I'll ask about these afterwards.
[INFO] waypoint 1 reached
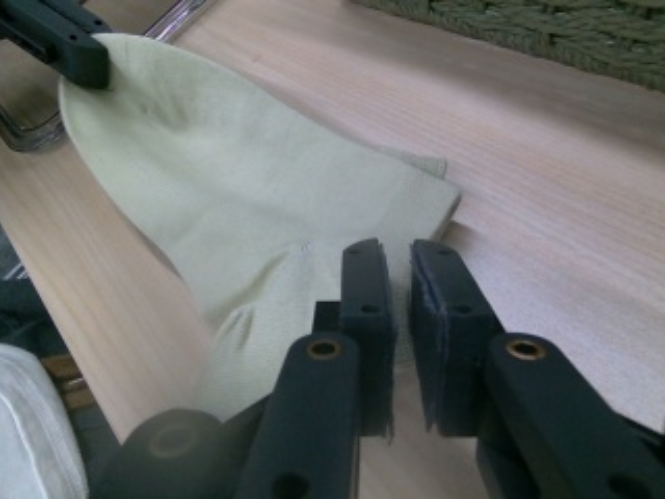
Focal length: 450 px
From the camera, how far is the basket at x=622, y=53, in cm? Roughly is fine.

From where the picture was taken, the basket at x=622, y=53 is about 14 cm away.

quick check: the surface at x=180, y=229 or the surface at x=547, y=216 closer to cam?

Comparing the surface at x=180, y=229 with the surface at x=547, y=216, the nearer to the camera is the surface at x=547, y=216.

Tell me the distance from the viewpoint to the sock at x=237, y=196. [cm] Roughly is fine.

The distance from the camera to the sock at x=237, y=196 is 15 cm.

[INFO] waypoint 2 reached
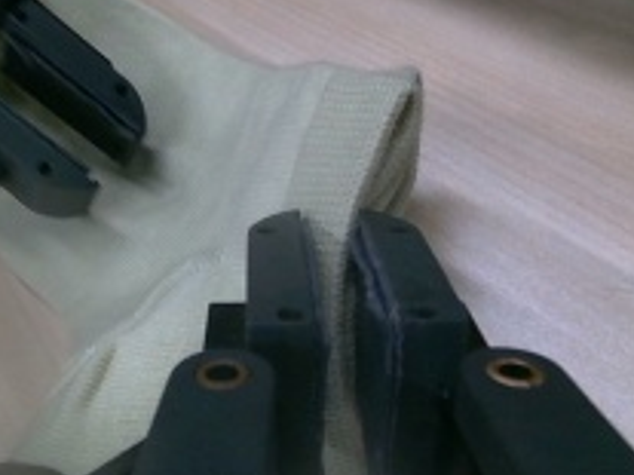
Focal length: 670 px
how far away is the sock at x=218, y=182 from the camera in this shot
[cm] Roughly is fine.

Looking through the camera, the sock at x=218, y=182 is about 16 cm away.

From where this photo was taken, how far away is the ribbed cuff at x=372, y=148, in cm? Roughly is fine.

The distance between the camera and the ribbed cuff at x=372, y=148 comes out to 10 cm.

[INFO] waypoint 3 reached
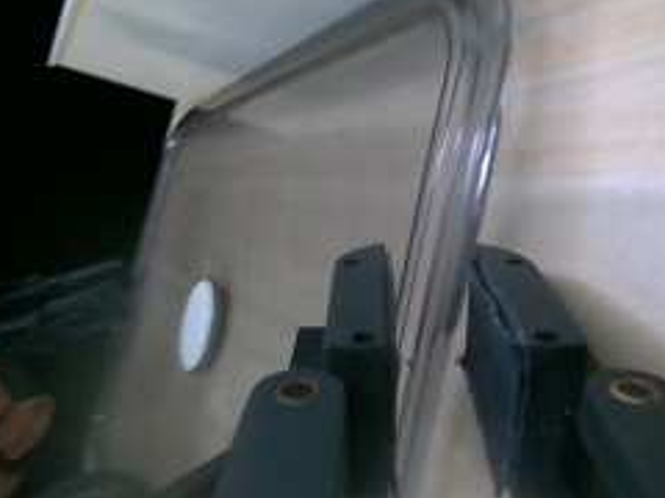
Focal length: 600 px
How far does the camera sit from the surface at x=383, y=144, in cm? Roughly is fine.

The surface at x=383, y=144 appears at a camera distance of 15 cm.

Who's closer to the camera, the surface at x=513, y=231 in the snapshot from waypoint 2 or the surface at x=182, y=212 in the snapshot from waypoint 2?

Comparing the surface at x=513, y=231 in the snapshot from waypoint 2 with the surface at x=182, y=212 in the snapshot from waypoint 2, the nearer to the camera is the surface at x=513, y=231 in the snapshot from waypoint 2.

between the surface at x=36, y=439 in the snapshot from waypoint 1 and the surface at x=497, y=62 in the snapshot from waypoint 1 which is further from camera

Depth comparison of the surface at x=36, y=439 in the snapshot from waypoint 1 and the surface at x=497, y=62 in the snapshot from waypoint 1: the farther is the surface at x=36, y=439 in the snapshot from waypoint 1.

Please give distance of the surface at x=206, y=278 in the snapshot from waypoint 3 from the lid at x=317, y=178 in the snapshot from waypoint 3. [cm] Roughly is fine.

As the crow flies, the surface at x=206, y=278 in the snapshot from waypoint 3 to the lid at x=317, y=178 in the snapshot from waypoint 3 is 9 cm.

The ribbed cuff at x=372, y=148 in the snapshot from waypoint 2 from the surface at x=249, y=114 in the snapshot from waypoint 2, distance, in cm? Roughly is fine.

The estimated distance from the surface at x=249, y=114 in the snapshot from waypoint 2 to the ribbed cuff at x=372, y=148 in the snapshot from waypoint 2 is 7 cm.

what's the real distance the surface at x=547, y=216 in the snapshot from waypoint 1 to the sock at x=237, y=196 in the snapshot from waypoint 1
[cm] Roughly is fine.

Taking depth into account, the surface at x=547, y=216 in the snapshot from waypoint 1 and the sock at x=237, y=196 in the snapshot from waypoint 1 are 10 cm apart.

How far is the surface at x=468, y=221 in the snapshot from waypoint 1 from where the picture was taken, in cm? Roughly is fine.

The z-distance from the camera to the surface at x=468, y=221 in the snapshot from waypoint 1 is 15 cm.

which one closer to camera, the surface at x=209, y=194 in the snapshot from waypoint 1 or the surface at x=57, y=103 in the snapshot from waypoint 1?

Between the surface at x=209, y=194 in the snapshot from waypoint 1 and the surface at x=57, y=103 in the snapshot from waypoint 1, the one that comes first in depth is the surface at x=209, y=194 in the snapshot from waypoint 1.

